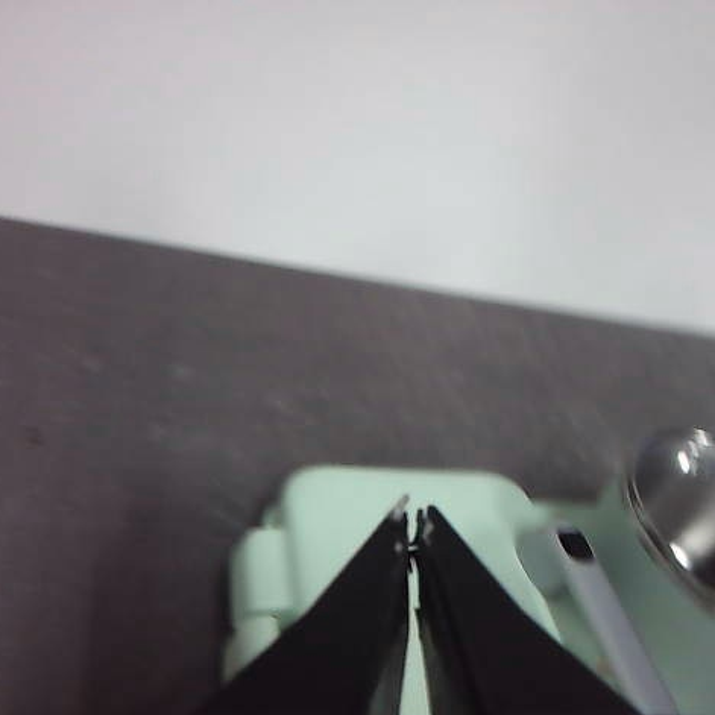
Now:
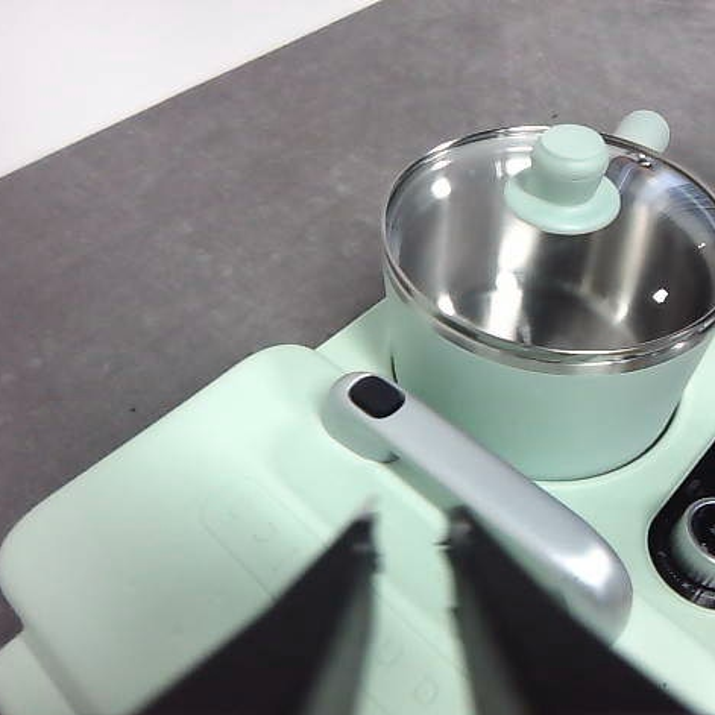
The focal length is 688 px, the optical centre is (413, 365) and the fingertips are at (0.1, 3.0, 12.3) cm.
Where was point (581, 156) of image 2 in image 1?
out of view
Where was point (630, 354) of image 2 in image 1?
out of view
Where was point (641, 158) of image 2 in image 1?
out of view
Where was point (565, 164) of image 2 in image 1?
out of view
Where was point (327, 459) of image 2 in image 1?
[507, 565]
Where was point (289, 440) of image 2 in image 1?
[486, 536]
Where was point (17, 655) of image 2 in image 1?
[273, 543]
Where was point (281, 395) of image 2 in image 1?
[495, 508]
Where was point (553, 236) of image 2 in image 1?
out of view
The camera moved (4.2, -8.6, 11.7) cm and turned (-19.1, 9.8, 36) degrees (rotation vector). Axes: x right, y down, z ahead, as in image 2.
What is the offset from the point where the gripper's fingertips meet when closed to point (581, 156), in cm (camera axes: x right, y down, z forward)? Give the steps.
In image 1: out of view, so can't triangulate
Estimated depth ≈ 27.4 cm
Right of the camera = (x − centre x) × depth / focal length = (581 − 413) × 27.4 / 688 = 6.7 cm
Down from the camera = (y − centre y) × depth / focal length = (156 − 365) × 27.4 / 688 = -8.3 cm
From the fingertips = (right, down, depth) − fingertips = (6.7, -8.3, 27.4) − (0.1, 3.0, 12.3) = (6.6, -11.3, 15.1) cm
Would closing now pinch that exact spot? no
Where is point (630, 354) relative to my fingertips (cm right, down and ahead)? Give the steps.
In image 1: out of view, so can't triangulate
Estimated depth ≈ 26.6 cm
Right of the camera = (x − centre x) × depth / focal length = (630 − 413) × 26.6 / 688 = 8.4 cm
Down from the camera = (y − centre y) × depth / focal length = (354 − 365) × 26.6 / 688 = -0.4 cm
From the fingertips = (right, down, depth) − fingertips = (8.4, -0.4, 26.6) − (0.1, 3.0, 12.3) = (8.3, -3.4, 14.3) cm
Would closing now pinch that exact spot? no
